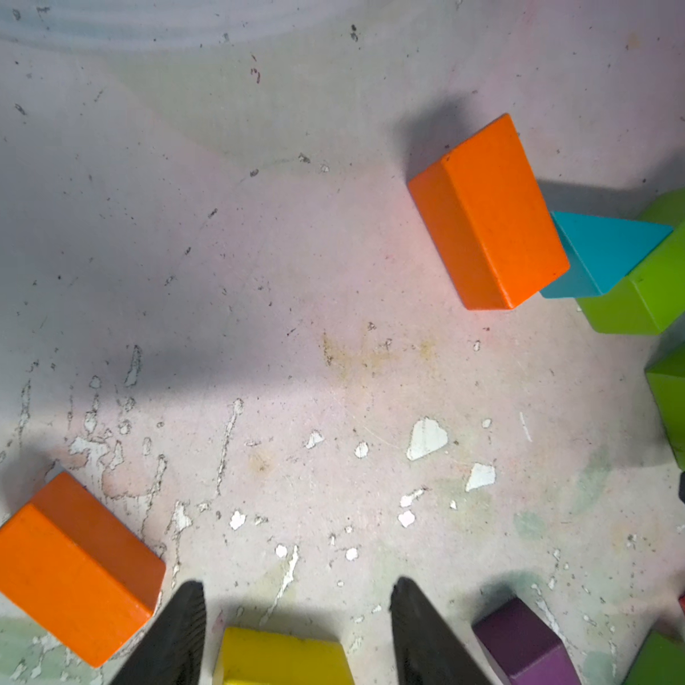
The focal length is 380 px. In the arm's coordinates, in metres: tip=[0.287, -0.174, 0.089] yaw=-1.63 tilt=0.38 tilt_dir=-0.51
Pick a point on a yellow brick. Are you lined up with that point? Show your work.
Yellow brick: pixel (260, 657)
Going straight down, the gripper lands at: (269, 459)
Gap right in the picture ≈ -0.006 m
Gap up in the picture ≈ -0.079 m
Picture right, in the arm's axes = (cos(yaw), sin(yaw)) = (cos(-1.63), sin(-1.63)) = (-0.059, -0.998)
Picture up, in the arm's axes = (-sin(yaw), cos(yaw)) = (0.998, -0.059)
Move = gap right × picture right + gap up × picture up = -0.006 × (-0.059, -0.998) + (-0.079) × (0.998, -0.059) = (-0.078, 0.011) m
New position = tip + move = (0.287, -0.174) + (-0.078, 0.011) = (0.209, -0.163) m
Length of the move = √((-0.078)² + 0.011²) = 0.079 m
Lined up (within 0.02 m)? 0.079 ≥ 0.02, so no
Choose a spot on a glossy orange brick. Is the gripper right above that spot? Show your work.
Glossy orange brick: pixel (66, 562)
Going straight down, the gripper lands at: (269, 459)
Gap right in the picture ≈ -0.075 m
Gap up in the picture ≈ -0.020 m
Picture right, in the arm's axes = (cos(yaw), sin(yaw)) = (cos(-1.63), sin(-1.63)) = (-0.059, -0.998)
Picture up, in the arm's axes = (-sin(yaw), cos(yaw)) = (0.998, -0.059)
Move = gap right × picture right + gap up × picture up = -0.075 × (-0.059, -0.998) + (-0.020) × (0.998, -0.059) = (-0.016, 0.076) m
New position = tip + move = (0.287, -0.174) + (-0.016, 0.076) = (0.271, -0.098) m
Length of the move = √((-0.016)² + 0.076²) = 0.078 m
Lined up (within 0.02 m)? 0.078 ≥ 0.02, so no
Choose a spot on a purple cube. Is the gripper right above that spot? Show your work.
Purple cube: pixel (531, 660)
Going straight down, the gripper lands at: (269, 459)
Gap right in the picture ≈ 0.114 m
Gap up in the picture ≈ -0.085 m
Picture right, in the arm's axes = (cos(yaw), sin(yaw)) = (cos(-1.63), sin(-1.63)) = (-0.059, -0.998)
Picture up, in the arm's axes = (-sin(yaw), cos(yaw)) = (0.998, -0.059)
Move = gap right × picture right + gap up × picture up = 0.114 × (-0.059, -0.998) + (-0.085) × (0.998, -0.059) = (-0.092, -0.109) m
New position = tip + move = (0.287, -0.174) + (-0.092, -0.109) = (0.195, -0.283) m
Length of the move = √((-0.092)² + (-0.109)²) = 0.143 m
Lined up (within 0.02 m)? 0.143 ≥ 0.02, so no
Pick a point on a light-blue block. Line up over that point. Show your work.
Light-blue block: pixel (607, 246)
Going straight down, the gripper lands at: (269, 459)
Gap right in the picture ≈ 0.129 m
Gap up in the picture ≈ 0.084 m
Picture right, in the arm's axes = (cos(yaw), sin(yaw)) = (cos(-1.63), sin(-1.63)) = (-0.059, -0.998)
Picture up, in the arm's axes = (-sin(yaw), cos(yaw)) = (0.998, -0.059)
Move = gap right × picture right + gap up × picture up = 0.129 × (-0.059, -0.998) + 0.084 × (0.998, -0.059) = (0.076, -0.134) m
New position = tip + move = (0.287, -0.174) + (0.076, -0.134) = (0.363, -0.308) m
Length of the move = √(0.076² + (-0.134)²) = 0.154 m
Lined up to begin with (within 0.02 m)? 0.154 ≥ 0.02, so no
